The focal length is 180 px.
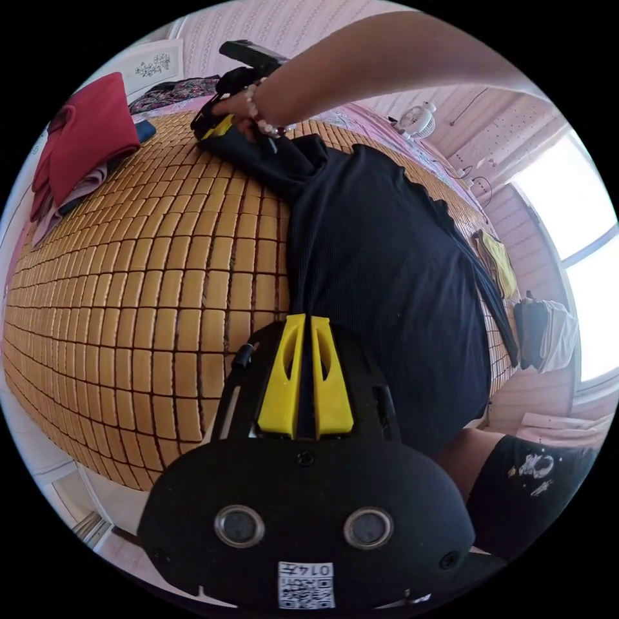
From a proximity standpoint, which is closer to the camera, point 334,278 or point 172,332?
point 172,332

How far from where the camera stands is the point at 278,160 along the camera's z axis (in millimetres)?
224

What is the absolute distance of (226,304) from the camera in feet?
0.56

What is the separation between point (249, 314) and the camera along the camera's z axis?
0.577 ft

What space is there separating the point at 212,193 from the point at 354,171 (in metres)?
0.28

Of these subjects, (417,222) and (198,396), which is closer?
(198,396)

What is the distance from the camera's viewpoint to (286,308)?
19.1cm

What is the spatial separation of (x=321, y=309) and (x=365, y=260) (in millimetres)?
103

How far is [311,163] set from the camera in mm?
248

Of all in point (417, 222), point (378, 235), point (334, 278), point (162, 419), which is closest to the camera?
point (162, 419)

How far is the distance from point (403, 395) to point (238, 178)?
388mm

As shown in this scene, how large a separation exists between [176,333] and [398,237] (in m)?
0.35

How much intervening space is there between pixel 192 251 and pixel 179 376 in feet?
0.43

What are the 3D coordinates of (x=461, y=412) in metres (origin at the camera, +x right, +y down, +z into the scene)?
(0.277, 0.179, 0.236)

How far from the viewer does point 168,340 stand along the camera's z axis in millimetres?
141

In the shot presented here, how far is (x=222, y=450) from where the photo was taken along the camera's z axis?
0.148 ft

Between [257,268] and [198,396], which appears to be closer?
[198,396]

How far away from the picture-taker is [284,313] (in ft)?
0.62

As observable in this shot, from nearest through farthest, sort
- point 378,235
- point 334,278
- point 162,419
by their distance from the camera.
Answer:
point 162,419 → point 334,278 → point 378,235

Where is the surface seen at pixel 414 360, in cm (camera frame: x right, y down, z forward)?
(14.1, 6.1, 22.1)

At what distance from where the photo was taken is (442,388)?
0.745ft

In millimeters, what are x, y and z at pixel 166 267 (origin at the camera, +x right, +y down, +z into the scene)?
(-159, -52, 156)

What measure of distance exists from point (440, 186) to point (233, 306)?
91.4 centimetres
